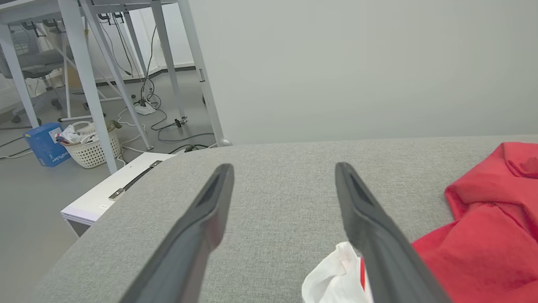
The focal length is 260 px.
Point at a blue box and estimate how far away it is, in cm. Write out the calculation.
Position in the image: (50, 153)
Endpoints: (39, 126), (58, 163)
Span in pixels = √((58 − 39)² + (163 − 126)²) = 42 px
Real span ≈ 21.7 cm
Distance from the camera = focal length × real span / span in pixels = 260 × 21.7 / 42 = 134.3 cm
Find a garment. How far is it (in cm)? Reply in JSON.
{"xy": [518, 258], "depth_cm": 18.4}
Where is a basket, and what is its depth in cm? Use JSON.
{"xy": [86, 153], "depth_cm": 122.5}
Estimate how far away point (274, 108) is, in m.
0.685
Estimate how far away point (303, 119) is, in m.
0.681
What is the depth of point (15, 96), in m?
2.367
